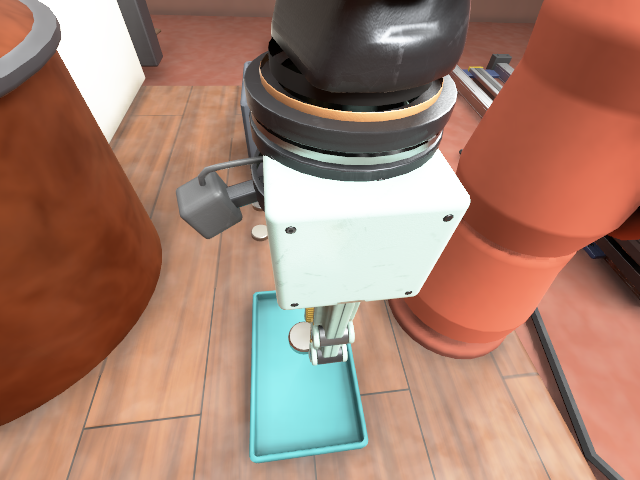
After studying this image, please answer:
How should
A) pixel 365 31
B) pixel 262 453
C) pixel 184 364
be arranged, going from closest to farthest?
pixel 365 31 < pixel 262 453 < pixel 184 364

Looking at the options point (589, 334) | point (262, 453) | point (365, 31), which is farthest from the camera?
point (589, 334)

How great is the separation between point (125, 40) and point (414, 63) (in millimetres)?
1078

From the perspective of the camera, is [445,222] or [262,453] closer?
[445,222]

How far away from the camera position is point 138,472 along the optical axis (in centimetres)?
35.0

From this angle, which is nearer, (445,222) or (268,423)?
(445,222)

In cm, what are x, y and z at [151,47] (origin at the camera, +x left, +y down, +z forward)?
(54.9, -62.7, 98.8)

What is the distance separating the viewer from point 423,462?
14.56 inches

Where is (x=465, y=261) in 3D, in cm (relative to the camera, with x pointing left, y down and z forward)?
(-16.5, 2.4, 34.3)

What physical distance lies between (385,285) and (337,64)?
0.339 feet

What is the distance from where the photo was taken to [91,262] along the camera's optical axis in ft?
1.178

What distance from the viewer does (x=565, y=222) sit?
256 millimetres

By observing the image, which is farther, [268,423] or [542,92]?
[268,423]

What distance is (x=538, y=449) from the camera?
0.384 metres

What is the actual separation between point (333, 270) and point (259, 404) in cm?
33.7

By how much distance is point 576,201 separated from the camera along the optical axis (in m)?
0.242

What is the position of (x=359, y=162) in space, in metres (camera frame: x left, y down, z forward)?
(-0.015, -0.029, 0.112)

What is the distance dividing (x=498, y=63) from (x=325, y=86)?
1.512m

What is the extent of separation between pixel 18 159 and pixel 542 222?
45.7cm

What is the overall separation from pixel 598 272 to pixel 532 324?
0.751 ft

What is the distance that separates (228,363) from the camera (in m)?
0.432

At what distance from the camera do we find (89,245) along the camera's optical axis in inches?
13.84

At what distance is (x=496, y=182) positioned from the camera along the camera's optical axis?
273 mm
